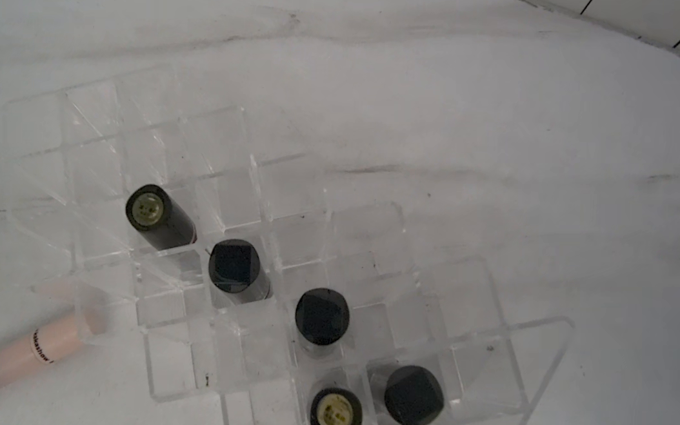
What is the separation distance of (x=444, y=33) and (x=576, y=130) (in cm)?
9.2

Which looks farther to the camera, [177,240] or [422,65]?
[422,65]

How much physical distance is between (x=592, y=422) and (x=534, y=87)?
17.4 centimetres

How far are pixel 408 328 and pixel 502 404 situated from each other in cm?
5.8

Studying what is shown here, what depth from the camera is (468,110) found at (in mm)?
278

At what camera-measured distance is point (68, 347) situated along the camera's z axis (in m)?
0.207

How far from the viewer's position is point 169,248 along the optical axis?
176 mm

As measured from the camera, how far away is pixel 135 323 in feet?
0.735

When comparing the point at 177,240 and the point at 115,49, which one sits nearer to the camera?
the point at 177,240

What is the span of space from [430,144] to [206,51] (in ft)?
0.491

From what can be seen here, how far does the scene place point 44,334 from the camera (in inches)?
8.05

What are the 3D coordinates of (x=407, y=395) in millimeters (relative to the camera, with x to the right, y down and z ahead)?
(23, 60, 150)

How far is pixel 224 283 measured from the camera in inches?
6.17

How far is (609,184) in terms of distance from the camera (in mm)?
267

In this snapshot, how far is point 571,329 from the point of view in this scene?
0.784ft

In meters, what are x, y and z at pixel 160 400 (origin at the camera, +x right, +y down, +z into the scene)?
(-0.096, 0.093, 0.209)

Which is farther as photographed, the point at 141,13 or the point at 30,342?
the point at 141,13
